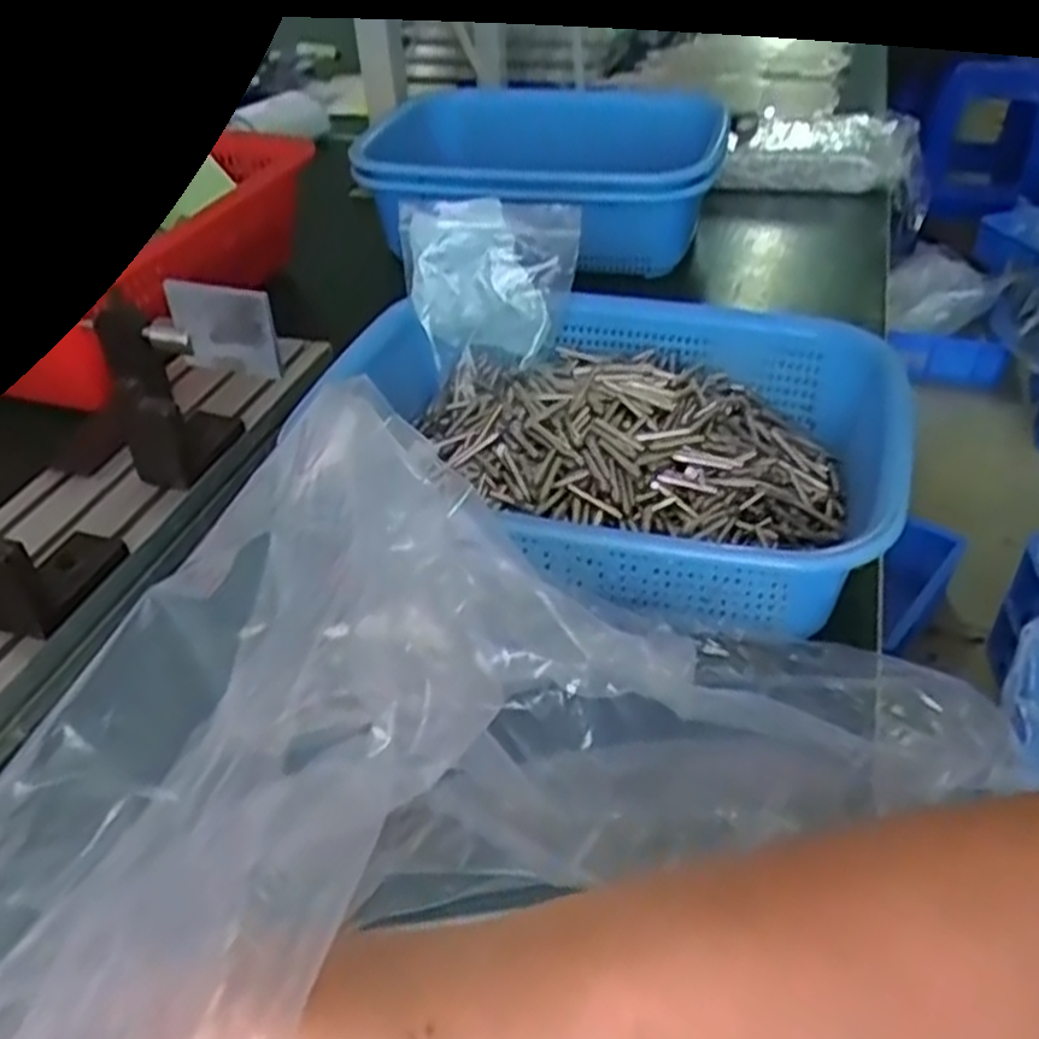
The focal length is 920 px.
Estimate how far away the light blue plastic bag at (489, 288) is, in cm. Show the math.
Endpoints: (444, 201), (444, 380)
Physical size ≈ 10.3 cm
Apparent size = 380 - 201 = 179 px
Depth = focal length · physical size / apparent size = 920 · 10.3 / 179 = 52.9 cm
